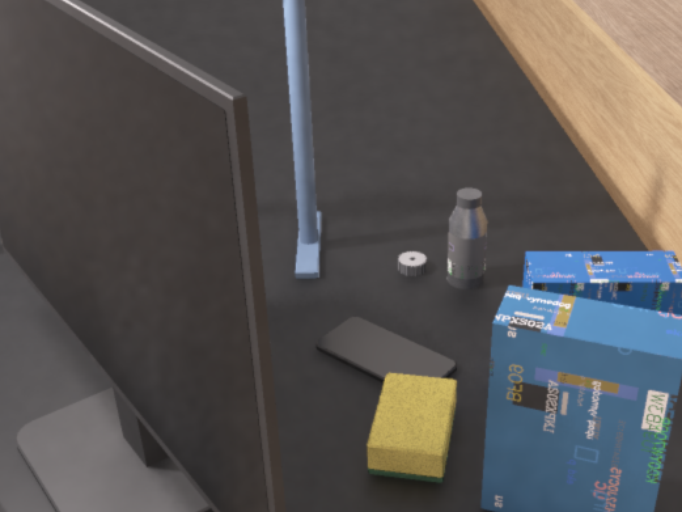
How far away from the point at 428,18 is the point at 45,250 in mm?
1390

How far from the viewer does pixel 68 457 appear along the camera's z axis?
917 millimetres

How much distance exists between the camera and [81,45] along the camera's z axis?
616 millimetres

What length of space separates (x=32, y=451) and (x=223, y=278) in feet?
1.585

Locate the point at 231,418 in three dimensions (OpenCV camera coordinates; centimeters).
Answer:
(-7.3, 10.8, 61.8)

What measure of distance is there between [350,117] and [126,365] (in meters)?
0.929

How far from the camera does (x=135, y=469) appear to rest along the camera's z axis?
2.950 ft

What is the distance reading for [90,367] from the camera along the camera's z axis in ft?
3.463

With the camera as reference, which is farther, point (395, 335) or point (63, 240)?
point (395, 335)

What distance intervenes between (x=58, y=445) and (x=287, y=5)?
0.548 metres

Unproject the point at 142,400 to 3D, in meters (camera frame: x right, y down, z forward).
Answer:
(-0.169, 0.122, 0.791)

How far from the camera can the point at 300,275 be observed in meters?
1.193

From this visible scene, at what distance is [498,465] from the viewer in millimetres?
818

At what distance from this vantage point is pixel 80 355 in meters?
1.075

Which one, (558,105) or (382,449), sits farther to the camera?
(558,105)

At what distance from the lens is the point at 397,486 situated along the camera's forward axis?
0.881 metres

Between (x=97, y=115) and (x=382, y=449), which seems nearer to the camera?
(x=97, y=115)
